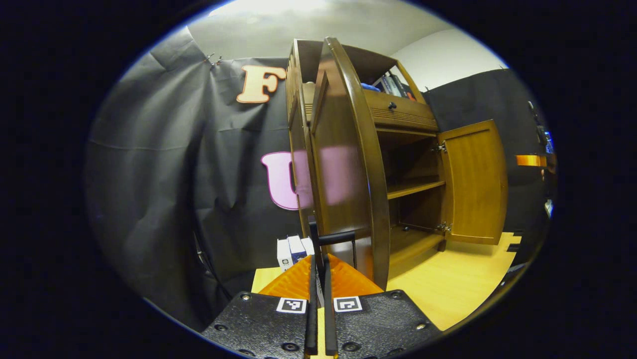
From the look of it, point (261,276) is 55.1 cm from the camera.
Measured from the camera, point (372,92) is 40.1 cm away.
The camera sees point (249,100) at a depth of 61.4 cm.
Measured from the camera, the farther of point (198,208) and point (415,179) is point (415,179).
Between point (421,176) and point (418,138), the one more in the foreground is point (418,138).
